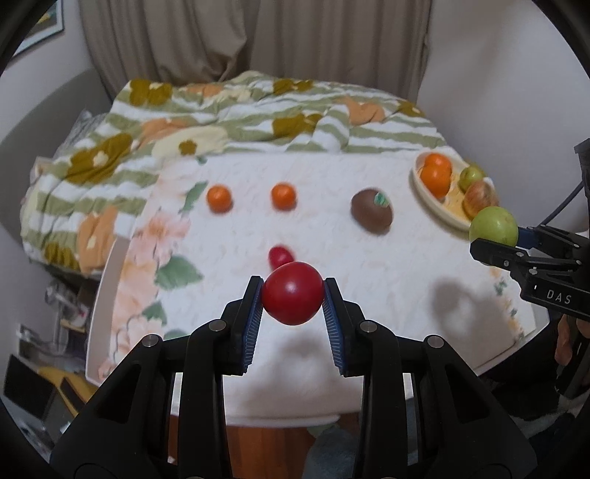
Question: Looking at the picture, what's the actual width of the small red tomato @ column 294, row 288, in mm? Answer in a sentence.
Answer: The small red tomato @ column 294, row 288 measures 30 mm across.

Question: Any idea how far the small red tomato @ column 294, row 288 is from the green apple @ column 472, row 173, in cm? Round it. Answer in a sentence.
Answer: Measured point to point, the small red tomato @ column 294, row 288 and the green apple @ column 472, row 173 are 43 cm apart.

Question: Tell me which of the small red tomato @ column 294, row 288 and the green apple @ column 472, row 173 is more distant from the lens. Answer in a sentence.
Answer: From the camera's viewpoint, the farther of the small red tomato @ column 294, row 288 and the green apple @ column 472, row 173 is the green apple.

